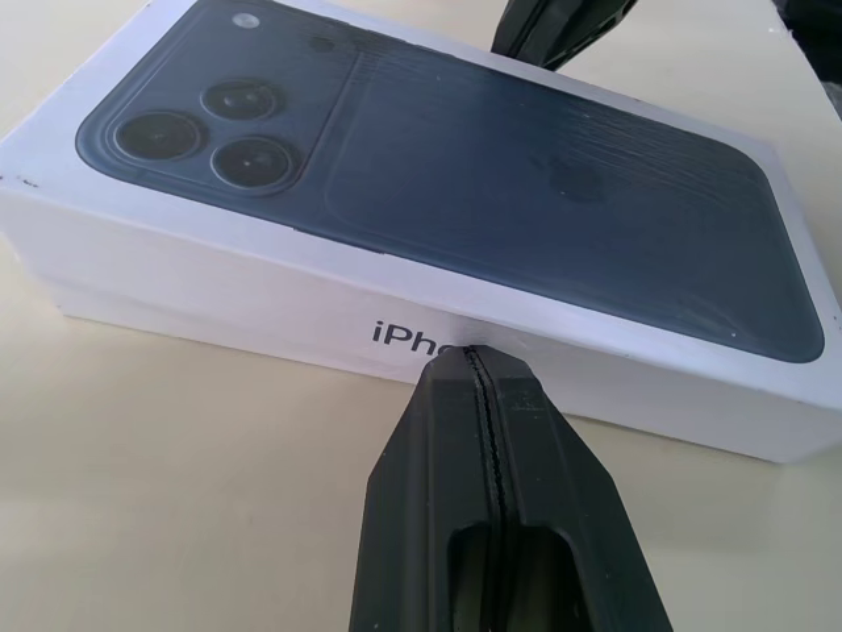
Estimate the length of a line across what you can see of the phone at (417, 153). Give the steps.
Physical size: about 15.5 cm
Edges: (131, 72), (797, 261)
Apparent size = sqrt((797 - 131)^2 + (261 - 72)^2) = 692 px
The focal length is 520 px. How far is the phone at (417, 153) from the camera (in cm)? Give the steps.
Distance = focal length * physical size / apparent size = 520 * 15.5 / 692 = 11.6 cm
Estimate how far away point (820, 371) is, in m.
0.102
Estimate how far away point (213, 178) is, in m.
0.096
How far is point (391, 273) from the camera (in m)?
0.092
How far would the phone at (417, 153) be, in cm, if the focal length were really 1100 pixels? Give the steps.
Distance = focal length * physical size / apparent size = 1100 * 15.5 / 692 = 24.6 cm
